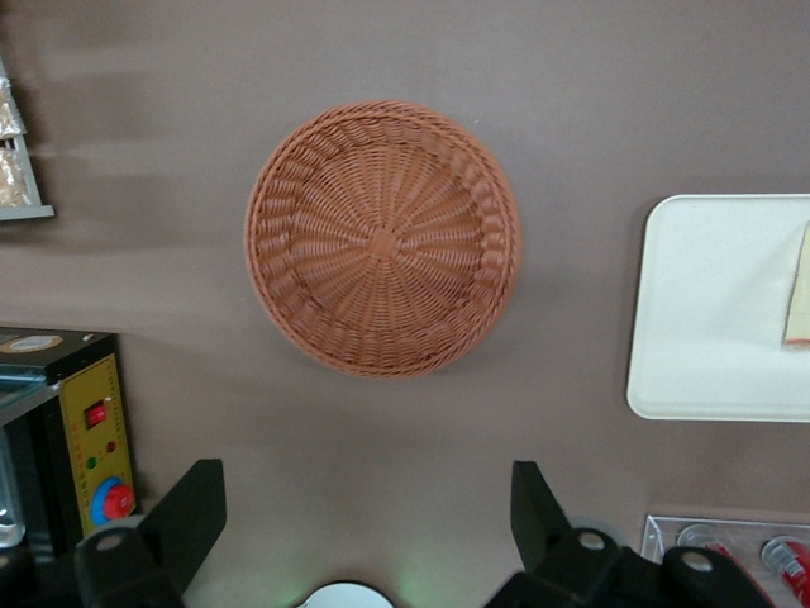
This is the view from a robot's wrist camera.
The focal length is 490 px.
Let me know the depth of the reddish-brown wicker basket at (384, 228).
1. 0.273 meters 2. 0.388 meters 3. 0.192 meters 4. 0.552 meters
4.
